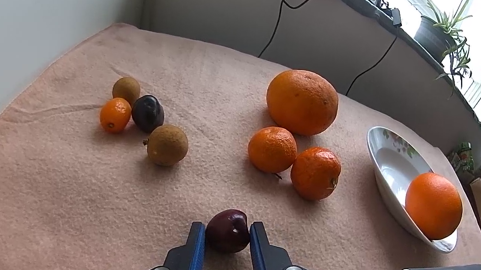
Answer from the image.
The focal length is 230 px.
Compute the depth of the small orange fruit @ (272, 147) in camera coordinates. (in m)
0.161 meters
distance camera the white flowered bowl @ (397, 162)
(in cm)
24.7 centimeters
